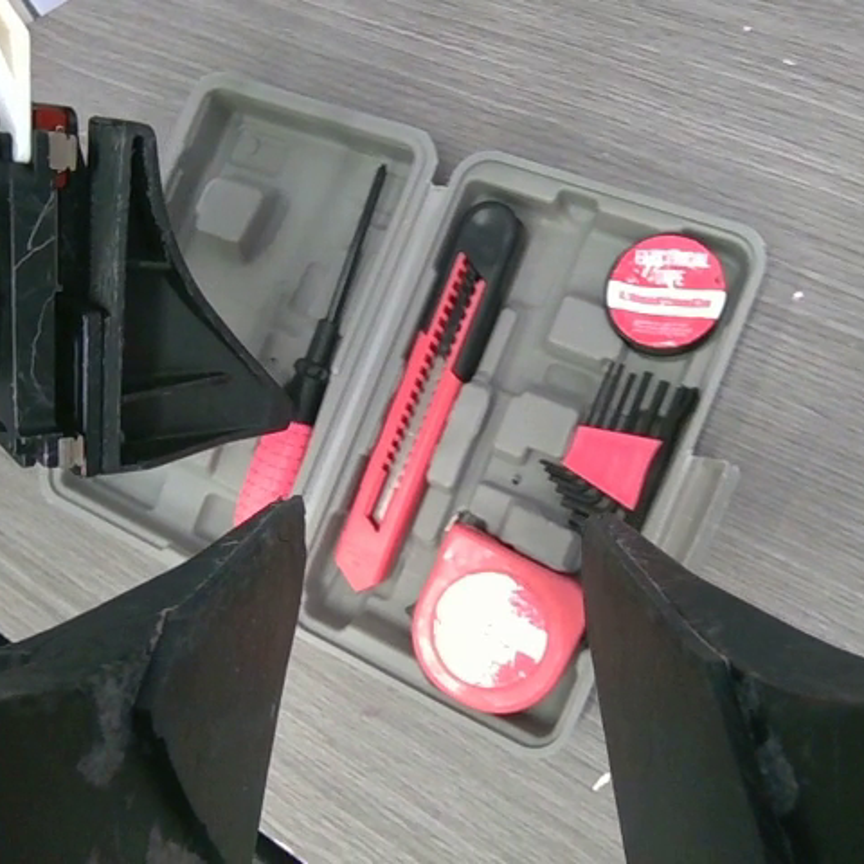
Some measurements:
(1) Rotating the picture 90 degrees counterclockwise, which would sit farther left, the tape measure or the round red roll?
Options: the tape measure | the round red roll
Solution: the round red roll
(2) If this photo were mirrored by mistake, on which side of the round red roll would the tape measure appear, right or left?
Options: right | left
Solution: right
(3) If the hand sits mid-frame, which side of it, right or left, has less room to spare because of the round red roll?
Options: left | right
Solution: right
